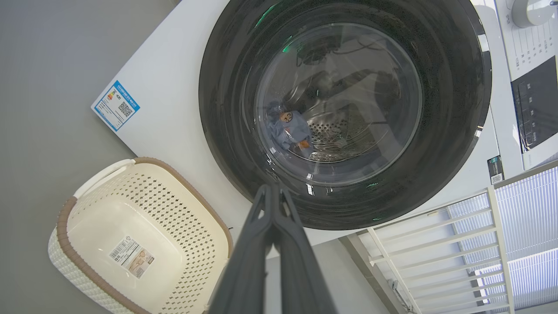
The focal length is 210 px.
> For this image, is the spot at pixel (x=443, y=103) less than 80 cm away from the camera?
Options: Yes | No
Yes
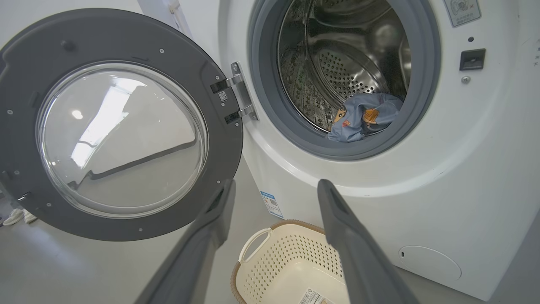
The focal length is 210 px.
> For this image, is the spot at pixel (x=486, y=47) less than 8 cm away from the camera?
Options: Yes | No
No
